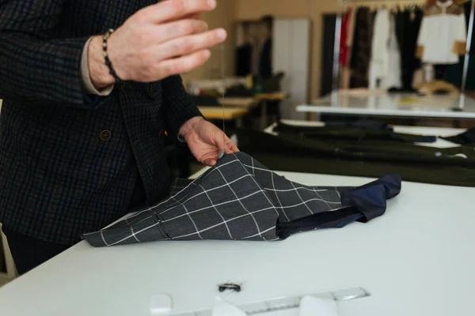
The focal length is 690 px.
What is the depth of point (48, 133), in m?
1.192
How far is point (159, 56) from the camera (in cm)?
87.5
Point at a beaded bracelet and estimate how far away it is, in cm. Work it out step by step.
Position in the image: (107, 55)
Edge pixels: (105, 32), (115, 82)
Size in pixels = √((115 - 105)² + (82 - 32)²) = 51 px
Actual size ≈ 6.6 cm
Depth = focal length · actual size / size in pixels = 690 · 6.6 / 51 = 89.3 cm
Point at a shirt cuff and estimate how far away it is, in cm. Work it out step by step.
Position in the image: (88, 76)
Edge pixels: (84, 45), (98, 95)
Size in pixels = √((98 - 84)² + (95 - 45)²) = 52 px
Actual size ≈ 6.9 cm
Depth = focal length · actual size / size in pixels = 690 · 6.9 / 52 = 91.6 cm
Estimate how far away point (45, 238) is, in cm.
121.2
